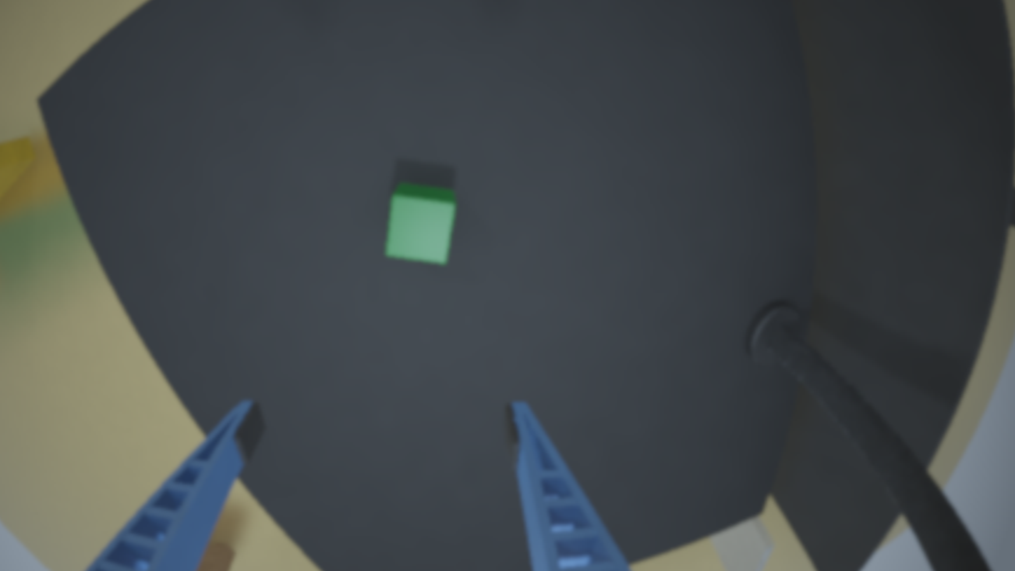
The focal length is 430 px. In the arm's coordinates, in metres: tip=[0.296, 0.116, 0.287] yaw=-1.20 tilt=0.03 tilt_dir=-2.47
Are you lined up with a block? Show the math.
Block: pixel (422, 223)
Where the gripper would land: (419, 216)
Offset right in the picture: about 0.002 m
Offset up in the picture: about -0.006 m
Picture right, in the arm's axes = (cos(yaw), sin(yaw)) = (cos(-1.20), sin(-1.20)) = (0.362, -0.932)
Picture up, in the arm's axes = (-sin(yaw), cos(yaw)) = (0.932, 0.362)
Move = offset right * picture right + offset up * picture up = 0.002 * (0.362, -0.932) + (-0.006) * (0.932, 0.362) = (-0.005, -0.004) m
Goal = tip + move = (0.296, 0.116) + (-0.005, -0.004) = (0.291, 0.112) m
Length of the move = sqrt((-0.005)^2 + (-0.004)^2) = 0.006 m
Lined up (within 0.02 m)? 0.006 < 0.02, so yes
